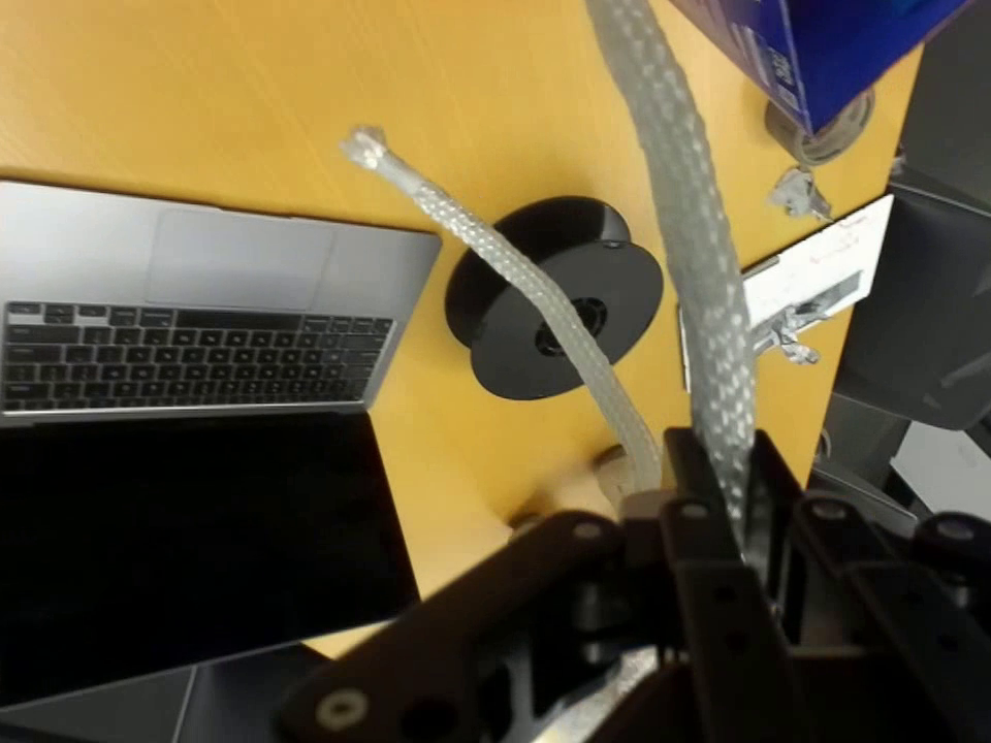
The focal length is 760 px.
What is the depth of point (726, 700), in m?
0.08
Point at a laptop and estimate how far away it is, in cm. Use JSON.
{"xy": [190, 494], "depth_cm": 60.8}
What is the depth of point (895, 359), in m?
1.18
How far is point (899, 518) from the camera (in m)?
1.57
